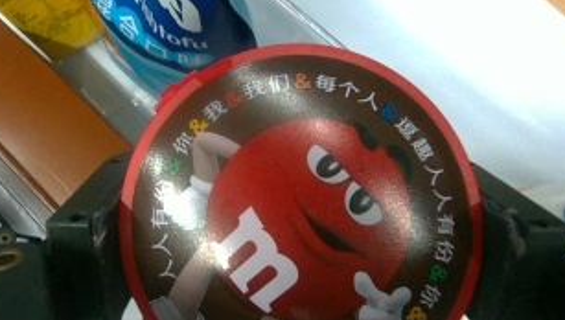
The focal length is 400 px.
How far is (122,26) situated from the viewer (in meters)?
0.16

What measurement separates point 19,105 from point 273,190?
172 mm

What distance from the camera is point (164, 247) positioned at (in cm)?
7.5

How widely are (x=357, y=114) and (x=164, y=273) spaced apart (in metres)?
0.05

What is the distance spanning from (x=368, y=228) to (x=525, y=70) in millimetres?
265

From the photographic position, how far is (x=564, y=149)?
277 millimetres

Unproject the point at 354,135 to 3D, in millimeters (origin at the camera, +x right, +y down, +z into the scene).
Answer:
(14, -5, 79)

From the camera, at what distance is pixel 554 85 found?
0.29 metres

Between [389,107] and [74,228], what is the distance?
6.1 centimetres

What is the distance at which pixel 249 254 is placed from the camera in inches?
3.03

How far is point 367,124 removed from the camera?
7.9 cm

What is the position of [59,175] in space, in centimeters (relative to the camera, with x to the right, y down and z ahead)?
(-10.6, 0.7, 18.1)

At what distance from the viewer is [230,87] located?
7.7 cm

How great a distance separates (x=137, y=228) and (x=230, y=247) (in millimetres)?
18

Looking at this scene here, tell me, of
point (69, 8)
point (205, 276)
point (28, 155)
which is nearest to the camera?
point (205, 276)

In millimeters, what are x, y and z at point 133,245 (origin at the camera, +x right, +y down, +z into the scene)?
(-29, 16, 74)

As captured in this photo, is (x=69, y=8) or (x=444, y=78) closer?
(x=69, y=8)

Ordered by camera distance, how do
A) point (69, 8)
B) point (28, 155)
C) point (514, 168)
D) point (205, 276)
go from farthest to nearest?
point (514, 168) > point (69, 8) > point (28, 155) > point (205, 276)

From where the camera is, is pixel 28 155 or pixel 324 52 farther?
pixel 28 155

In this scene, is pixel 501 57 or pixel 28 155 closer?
pixel 28 155

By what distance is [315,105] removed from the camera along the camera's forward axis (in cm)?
7.9

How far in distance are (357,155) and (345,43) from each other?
0.21 metres

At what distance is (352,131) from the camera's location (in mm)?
79
